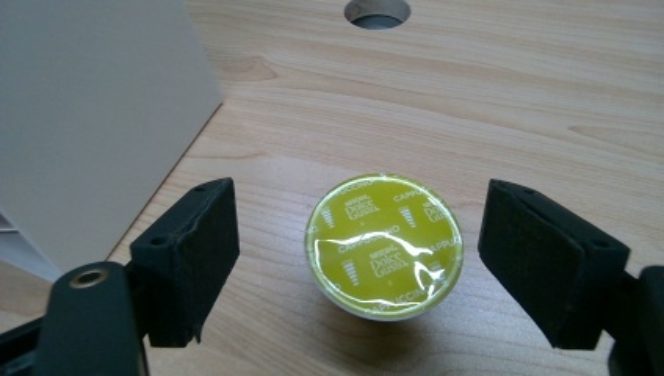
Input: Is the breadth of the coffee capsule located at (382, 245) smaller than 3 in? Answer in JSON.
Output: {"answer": true}
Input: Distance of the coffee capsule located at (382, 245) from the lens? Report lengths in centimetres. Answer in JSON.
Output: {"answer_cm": 11.3}
